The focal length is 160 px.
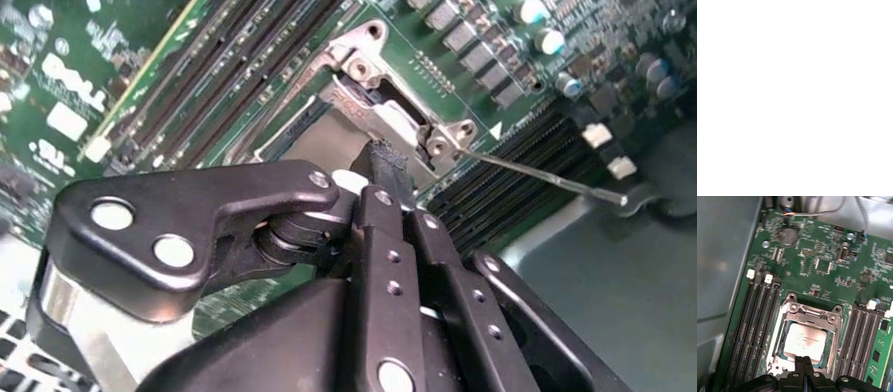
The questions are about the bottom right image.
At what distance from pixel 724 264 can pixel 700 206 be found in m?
0.06

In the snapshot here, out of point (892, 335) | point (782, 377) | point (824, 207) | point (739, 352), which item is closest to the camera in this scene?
point (782, 377)

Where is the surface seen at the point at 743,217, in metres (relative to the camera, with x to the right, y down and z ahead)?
(-0.051, -0.076, 0.158)

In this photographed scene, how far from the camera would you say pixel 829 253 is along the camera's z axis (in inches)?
7.61

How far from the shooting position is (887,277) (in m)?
0.19

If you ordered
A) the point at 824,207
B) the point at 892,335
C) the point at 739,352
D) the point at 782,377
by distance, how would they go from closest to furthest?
1. the point at 782,377
2. the point at 892,335
3. the point at 739,352
4. the point at 824,207

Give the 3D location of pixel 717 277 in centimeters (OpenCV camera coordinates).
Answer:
(-6.7, -1.4, 13.8)

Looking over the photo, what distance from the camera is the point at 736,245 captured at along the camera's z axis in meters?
0.16

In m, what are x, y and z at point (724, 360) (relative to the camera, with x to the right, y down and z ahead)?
(-0.083, 0.079, 0.187)

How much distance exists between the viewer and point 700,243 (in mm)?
103

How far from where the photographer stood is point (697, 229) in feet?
0.32

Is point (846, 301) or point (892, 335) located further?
point (846, 301)

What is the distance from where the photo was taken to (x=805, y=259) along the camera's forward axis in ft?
0.63

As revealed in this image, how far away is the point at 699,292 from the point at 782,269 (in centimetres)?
9.8

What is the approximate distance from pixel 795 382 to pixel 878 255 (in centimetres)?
17.1

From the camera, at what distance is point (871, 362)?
0.587ft

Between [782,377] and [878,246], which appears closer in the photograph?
[782,377]

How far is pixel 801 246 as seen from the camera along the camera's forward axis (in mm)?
193

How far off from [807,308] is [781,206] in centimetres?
13.7

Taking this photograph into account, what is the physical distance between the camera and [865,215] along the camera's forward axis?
0.21 metres

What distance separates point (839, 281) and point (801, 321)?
65mm

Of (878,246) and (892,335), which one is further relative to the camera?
(878,246)

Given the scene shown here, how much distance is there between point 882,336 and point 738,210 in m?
0.19
